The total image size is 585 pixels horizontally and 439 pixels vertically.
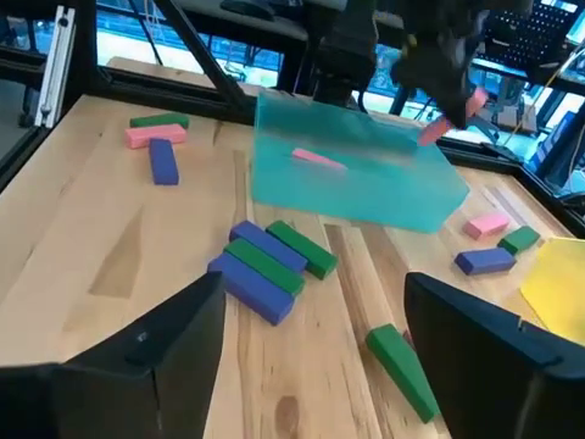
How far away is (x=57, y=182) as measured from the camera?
1.261 ft

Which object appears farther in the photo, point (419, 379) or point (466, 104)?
point (466, 104)

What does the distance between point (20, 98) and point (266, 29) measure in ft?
6.300

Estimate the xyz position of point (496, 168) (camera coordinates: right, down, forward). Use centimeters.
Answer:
(36.6, -9.1, 71.3)

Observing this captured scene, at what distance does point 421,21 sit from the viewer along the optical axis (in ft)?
1.165

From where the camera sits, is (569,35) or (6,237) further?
(569,35)

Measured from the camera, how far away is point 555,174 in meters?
3.196

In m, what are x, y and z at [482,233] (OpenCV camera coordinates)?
(0.240, 0.018, 0.503)

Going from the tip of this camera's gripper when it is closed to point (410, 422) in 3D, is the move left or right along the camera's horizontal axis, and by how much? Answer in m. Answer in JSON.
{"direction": "right", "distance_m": 0.074}

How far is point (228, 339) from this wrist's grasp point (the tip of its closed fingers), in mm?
207

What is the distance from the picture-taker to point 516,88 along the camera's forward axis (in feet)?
10.740

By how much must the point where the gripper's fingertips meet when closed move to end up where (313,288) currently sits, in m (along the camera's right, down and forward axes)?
(0.010, 0.044, 0.252)

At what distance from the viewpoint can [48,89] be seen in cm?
46.3

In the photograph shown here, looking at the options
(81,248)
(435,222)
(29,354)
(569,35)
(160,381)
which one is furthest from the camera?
(569,35)

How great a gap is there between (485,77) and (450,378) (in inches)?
144.60

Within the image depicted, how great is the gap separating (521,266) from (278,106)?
37.4 cm

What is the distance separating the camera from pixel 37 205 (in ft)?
1.158

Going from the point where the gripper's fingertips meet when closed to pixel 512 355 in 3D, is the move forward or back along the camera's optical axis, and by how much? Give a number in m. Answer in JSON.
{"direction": "back", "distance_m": 0.043}

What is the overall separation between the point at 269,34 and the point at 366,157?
486 mm

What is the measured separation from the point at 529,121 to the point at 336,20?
12.063ft

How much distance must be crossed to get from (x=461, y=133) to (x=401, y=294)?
1.752 feet

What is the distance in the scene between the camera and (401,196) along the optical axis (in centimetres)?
44.6

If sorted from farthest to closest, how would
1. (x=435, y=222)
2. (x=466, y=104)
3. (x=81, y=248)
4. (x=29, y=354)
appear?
(x=435, y=222) > (x=466, y=104) > (x=81, y=248) > (x=29, y=354)

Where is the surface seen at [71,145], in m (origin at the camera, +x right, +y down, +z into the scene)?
(-0.249, -0.083, 0.439)

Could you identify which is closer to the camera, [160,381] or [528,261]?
[160,381]

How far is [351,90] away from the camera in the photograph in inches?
23.51

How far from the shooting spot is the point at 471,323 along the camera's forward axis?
0.077 metres
